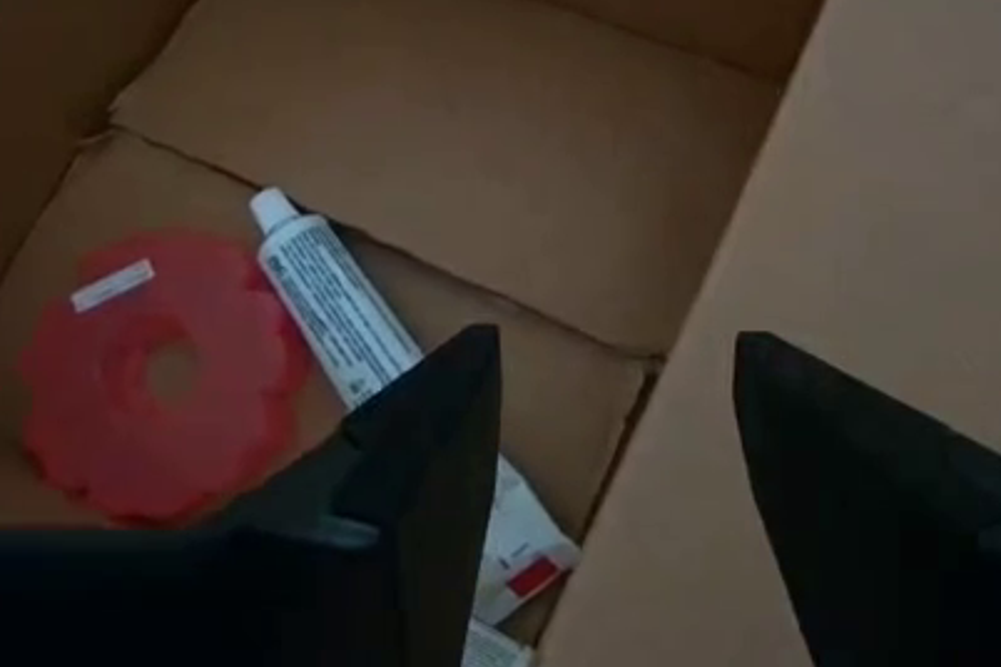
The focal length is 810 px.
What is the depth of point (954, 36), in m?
0.203
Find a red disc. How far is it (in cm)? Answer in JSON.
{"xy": [150, 456], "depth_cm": 32.8}
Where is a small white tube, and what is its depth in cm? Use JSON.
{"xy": [367, 349], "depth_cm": 32.5}
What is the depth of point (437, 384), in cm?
8.7
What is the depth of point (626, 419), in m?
0.334
